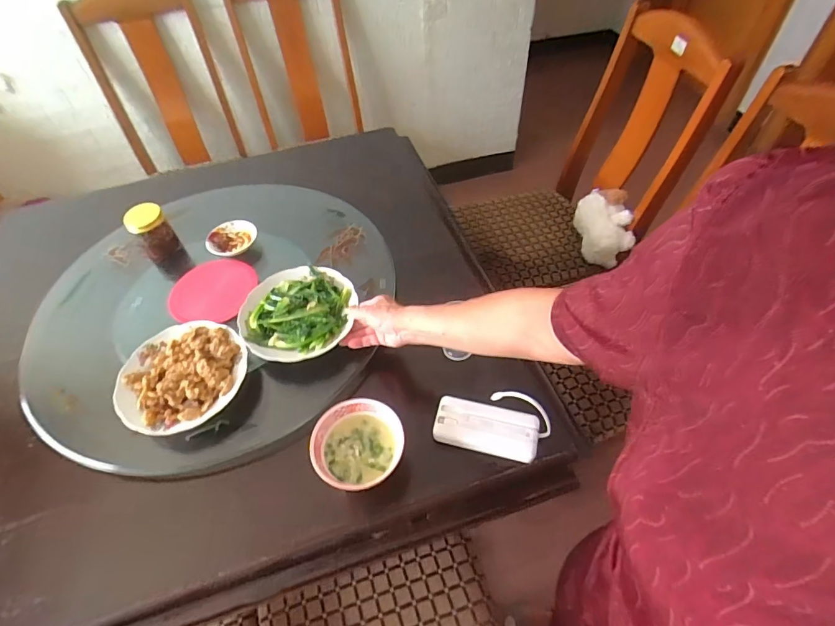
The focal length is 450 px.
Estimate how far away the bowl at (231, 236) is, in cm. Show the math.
Endpoints: (205, 244), (257, 233)
Actual span ≈ 11.3 cm
Span in the image = sqrt((257 - 205)^2 + (244 - 233)^2) = 53 px
Depth = focal length * actual span / span in the image = 450 * 11.3 / 53 = 95.9 cm
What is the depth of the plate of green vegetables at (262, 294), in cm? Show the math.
Endpoints: (236, 320), (354, 320)
Actual span ≈ 20.9 cm
Span in the image = 354 - 236 = 118 px
Depth = focal length * actual span / span in the image = 450 * 20.9 / 118 = 79.7 cm
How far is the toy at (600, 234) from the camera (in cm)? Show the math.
Endpoints: (607, 189), (607, 269)
Actual span ≈ 23.4 cm
Span in the image = 269 - 189 = 80 px
Depth = focal length * actual span / span in the image = 450 * 23.4 / 80 = 131.6 cm
